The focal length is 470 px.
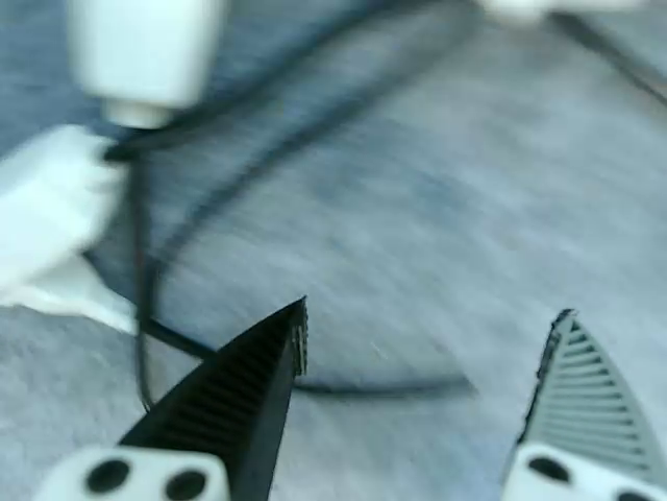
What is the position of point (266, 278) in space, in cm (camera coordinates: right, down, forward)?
(-2.3, 1.1, 16.2)

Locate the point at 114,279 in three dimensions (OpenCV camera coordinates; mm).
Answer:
(-74, 11, 160)

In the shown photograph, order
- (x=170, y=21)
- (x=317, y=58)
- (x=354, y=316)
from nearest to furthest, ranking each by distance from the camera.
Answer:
(x=170, y=21)
(x=317, y=58)
(x=354, y=316)

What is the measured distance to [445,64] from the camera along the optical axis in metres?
0.13

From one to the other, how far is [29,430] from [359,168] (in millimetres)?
173

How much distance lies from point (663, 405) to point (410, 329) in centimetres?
11.2

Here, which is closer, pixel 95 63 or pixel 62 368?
pixel 95 63

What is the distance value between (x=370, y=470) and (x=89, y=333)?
0.13m

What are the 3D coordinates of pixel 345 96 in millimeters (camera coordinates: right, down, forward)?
(4, -42, 133)

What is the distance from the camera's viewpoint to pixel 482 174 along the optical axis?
144 mm

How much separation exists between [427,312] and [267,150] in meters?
0.08

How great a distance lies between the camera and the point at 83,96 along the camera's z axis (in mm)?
131

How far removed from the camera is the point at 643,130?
138mm

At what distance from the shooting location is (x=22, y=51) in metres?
0.13

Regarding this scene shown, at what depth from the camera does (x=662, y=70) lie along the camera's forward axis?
0.13 m

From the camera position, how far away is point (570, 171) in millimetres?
144

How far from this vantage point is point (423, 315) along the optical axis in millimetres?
171

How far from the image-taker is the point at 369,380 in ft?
0.61

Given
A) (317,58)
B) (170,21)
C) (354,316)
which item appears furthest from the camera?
(354,316)

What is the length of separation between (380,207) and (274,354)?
0.203 ft

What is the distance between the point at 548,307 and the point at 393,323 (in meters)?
0.06

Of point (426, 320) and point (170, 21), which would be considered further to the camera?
point (426, 320)

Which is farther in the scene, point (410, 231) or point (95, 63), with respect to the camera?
point (410, 231)
